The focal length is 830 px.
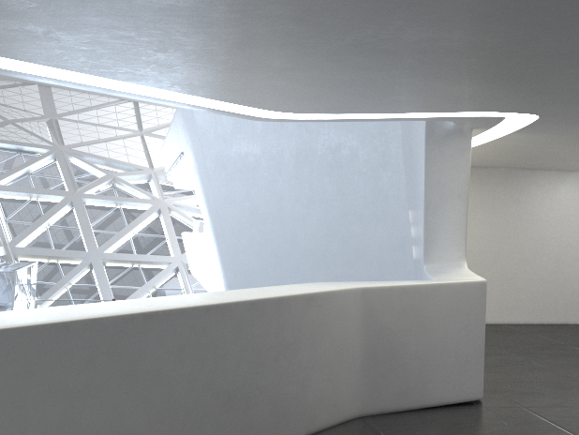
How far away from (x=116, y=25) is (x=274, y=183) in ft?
46.9

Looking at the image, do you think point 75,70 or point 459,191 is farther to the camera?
point 459,191

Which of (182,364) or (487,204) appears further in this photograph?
(487,204)

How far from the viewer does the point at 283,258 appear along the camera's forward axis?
19617 millimetres

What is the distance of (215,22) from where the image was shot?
5.60 meters

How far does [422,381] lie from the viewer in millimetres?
11052

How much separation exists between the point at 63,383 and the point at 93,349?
0.39 meters

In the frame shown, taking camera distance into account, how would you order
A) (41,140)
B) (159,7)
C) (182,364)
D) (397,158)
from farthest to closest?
(41,140), (397,158), (182,364), (159,7)

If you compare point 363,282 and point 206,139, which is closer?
point 363,282

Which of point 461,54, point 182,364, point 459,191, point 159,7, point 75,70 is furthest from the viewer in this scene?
point 459,191

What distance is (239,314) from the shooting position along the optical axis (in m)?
8.44

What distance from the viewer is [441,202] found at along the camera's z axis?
43.1 feet

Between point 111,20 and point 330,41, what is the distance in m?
1.63

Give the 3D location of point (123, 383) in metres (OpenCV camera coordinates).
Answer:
(-1.43, 1.43, 7.11)

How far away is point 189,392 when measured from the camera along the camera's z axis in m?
7.83

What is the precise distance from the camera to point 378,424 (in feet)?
33.5

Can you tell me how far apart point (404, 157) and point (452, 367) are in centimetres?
583

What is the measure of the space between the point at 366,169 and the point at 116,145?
37.2m

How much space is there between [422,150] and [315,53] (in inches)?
259

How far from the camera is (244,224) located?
21062mm

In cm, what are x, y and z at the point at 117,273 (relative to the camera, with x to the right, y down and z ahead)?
(-1019, 331, 4916)

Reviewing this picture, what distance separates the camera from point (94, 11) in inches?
209

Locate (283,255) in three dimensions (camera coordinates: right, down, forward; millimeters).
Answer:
(-145, 900, 19604)
